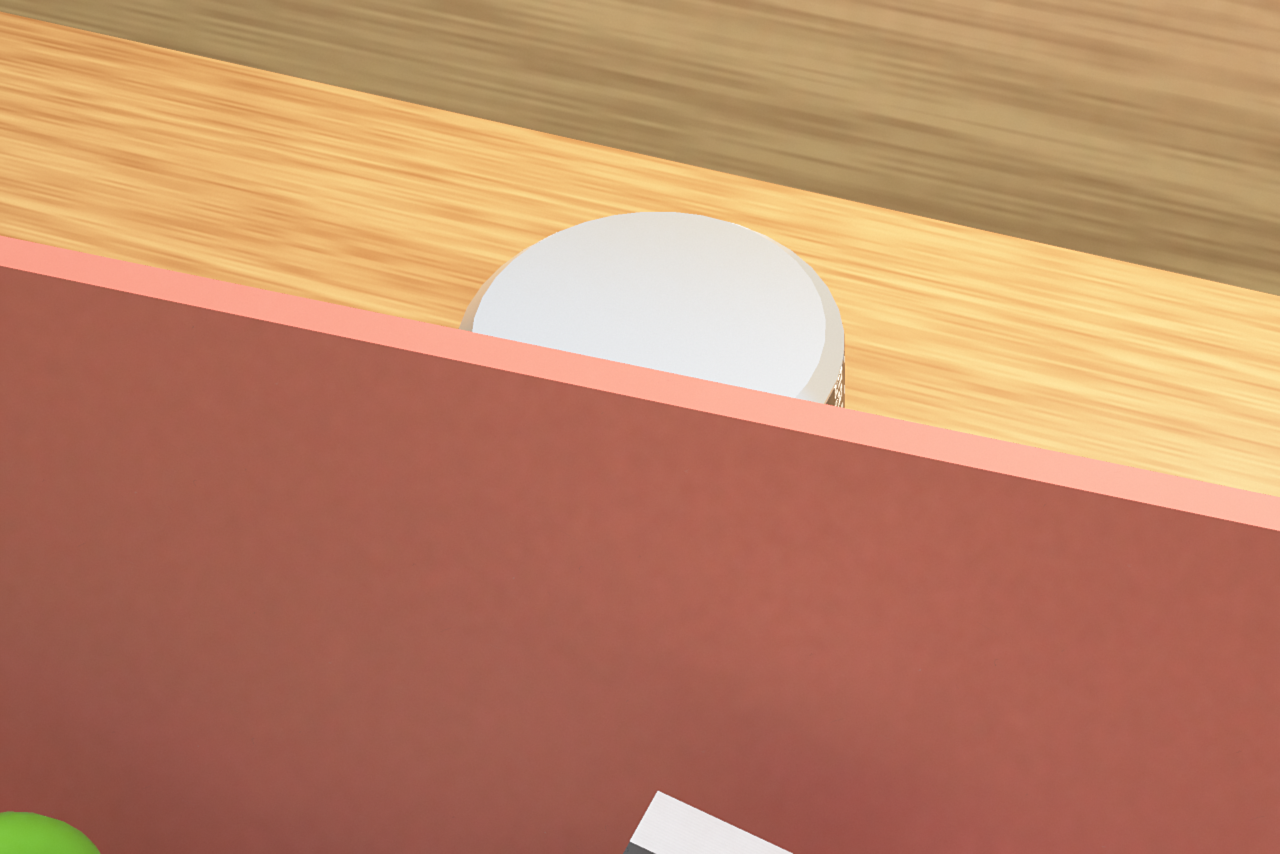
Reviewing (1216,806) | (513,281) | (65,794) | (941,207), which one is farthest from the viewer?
(941,207)

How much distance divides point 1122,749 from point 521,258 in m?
0.303

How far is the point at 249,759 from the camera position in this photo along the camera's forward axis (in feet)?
1.578

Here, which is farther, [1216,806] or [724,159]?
[724,159]

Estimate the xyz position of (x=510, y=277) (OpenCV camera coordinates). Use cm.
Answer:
(-2.9, -3.3, 68.3)

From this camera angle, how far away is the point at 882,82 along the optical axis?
33.17 inches

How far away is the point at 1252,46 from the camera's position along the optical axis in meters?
0.787

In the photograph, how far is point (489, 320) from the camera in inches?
26.51

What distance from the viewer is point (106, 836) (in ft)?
1.679

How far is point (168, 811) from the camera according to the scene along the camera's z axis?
0.500m

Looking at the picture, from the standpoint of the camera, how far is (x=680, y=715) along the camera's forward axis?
0.436m

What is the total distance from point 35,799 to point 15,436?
0.092 m

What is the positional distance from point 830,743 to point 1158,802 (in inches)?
1.81

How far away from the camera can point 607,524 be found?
0.412 metres

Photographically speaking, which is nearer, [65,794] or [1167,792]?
[1167,792]

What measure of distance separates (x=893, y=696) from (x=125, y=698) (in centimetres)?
13.1

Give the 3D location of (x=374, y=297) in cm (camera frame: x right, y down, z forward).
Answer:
(-6.3, -3.1, 73.2)

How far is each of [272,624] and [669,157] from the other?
0.457 m

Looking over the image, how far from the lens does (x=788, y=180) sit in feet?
2.892

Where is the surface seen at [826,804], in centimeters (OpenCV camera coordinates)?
(2.7, 5.4, 43.9)

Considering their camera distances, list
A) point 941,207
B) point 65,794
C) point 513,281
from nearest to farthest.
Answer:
point 65,794
point 513,281
point 941,207

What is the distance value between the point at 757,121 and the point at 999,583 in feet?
1.602

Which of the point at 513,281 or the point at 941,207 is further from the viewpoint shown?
the point at 941,207
